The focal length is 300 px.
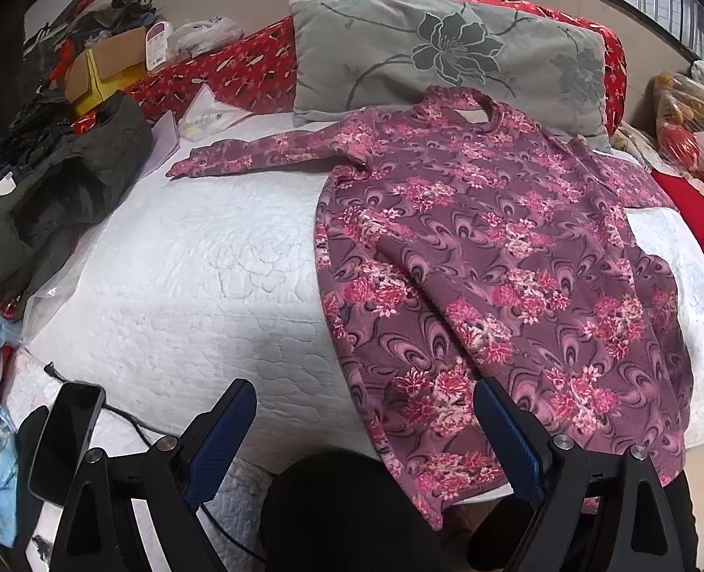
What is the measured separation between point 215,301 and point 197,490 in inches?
11.83

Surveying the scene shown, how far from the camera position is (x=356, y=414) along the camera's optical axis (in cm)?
27.1

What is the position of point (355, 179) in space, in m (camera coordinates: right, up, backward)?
(0.004, 0.157, -0.422)

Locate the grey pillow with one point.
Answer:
[438, 60]

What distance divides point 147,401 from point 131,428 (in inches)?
2.34

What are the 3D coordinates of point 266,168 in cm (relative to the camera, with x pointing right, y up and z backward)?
(-15.2, 20.7, -48.5)

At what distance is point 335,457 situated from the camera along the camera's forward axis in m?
0.272

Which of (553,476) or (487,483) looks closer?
(553,476)

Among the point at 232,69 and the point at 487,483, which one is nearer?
the point at 487,483

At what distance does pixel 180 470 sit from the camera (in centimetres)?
6.1

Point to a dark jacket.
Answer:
(56, 195)

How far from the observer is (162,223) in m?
0.422

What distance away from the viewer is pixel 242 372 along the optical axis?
0.976 feet

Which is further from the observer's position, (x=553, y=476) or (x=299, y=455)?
(x=299, y=455)

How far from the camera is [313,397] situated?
0.929ft

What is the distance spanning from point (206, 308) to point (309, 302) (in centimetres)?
12.9

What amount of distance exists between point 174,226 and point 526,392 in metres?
0.515

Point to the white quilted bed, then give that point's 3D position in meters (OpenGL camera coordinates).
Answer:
[206,278], at (-0.187, 0.010, -0.353)

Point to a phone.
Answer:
(66,442)

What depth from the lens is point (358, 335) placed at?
290 mm

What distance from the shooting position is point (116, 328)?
12.23 inches
